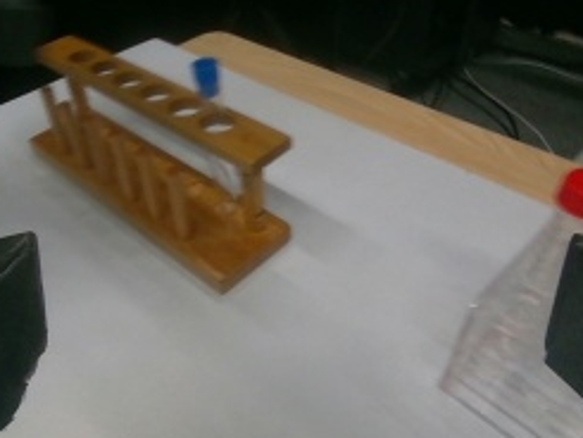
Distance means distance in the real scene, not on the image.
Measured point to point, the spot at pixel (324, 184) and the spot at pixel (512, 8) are 79.0 inches apart.
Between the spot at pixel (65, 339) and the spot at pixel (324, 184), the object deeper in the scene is the spot at pixel (324, 184).
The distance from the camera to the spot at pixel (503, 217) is 15.2 inches.
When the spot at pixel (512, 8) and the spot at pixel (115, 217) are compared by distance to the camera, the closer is the spot at pixel (115, 217).
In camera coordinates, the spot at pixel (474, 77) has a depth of 72.3 inches.
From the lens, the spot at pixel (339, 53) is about 63.3 inches away.
